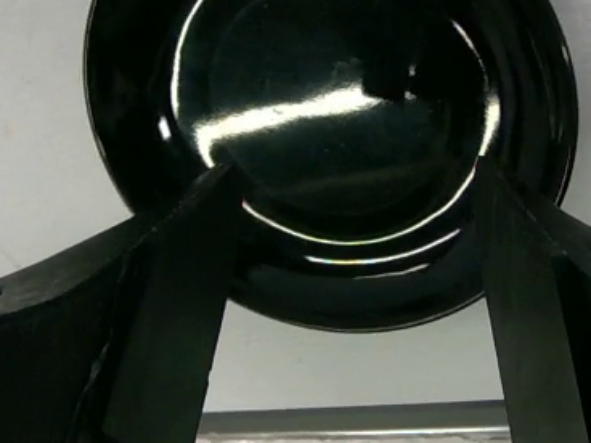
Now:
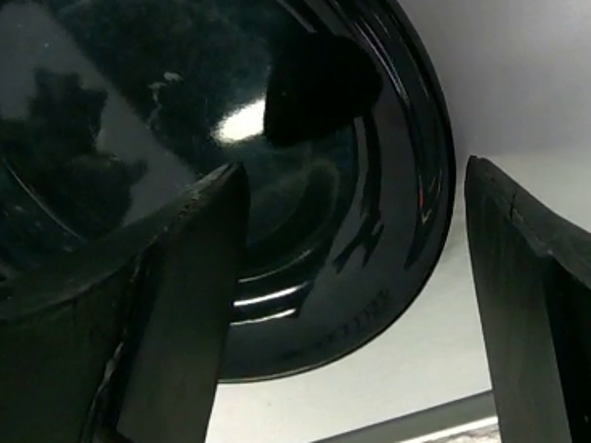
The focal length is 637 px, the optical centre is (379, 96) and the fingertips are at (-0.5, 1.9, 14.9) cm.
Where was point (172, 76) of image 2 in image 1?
[356, 62]
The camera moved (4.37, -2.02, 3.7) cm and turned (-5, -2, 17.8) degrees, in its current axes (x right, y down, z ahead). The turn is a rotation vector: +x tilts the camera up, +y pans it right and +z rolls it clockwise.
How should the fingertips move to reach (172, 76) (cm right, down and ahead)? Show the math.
In image 1: (356, 62)
Lens distortion: small
Corrected for the turn = (356, 62) rotated by (5, 2, -17.8) degrees = (360, 12)
Disparity in x = 360 - 172 = 188 px
Pixels from centre = 360 - 379 = -19 px
Depth = (focal length * move right - pixels from centre * move ahead) / disparity = (637 * 4.37 - (-19) * 3.7) / 188 = (2783.69 - (-70.3)) / 188 = 2853.99 / 188 = 15.2 cm
Right of the camera = (x - centre x) * depth / focal length = (172 - 379) * 15.2 / 637 = -4.9 cm
Down from the camera = (y - centre y) * depth / focal length = (76 - 96) * 15.2 / 637 = -0.5 cm
Offset = (right, down, depth) - fingertips = (-4.9, -0.5, 15.2) - (-0.5, 1.9, 14.9) = (-4.4, -2.4, 0.3) cm
Between the fingers? no
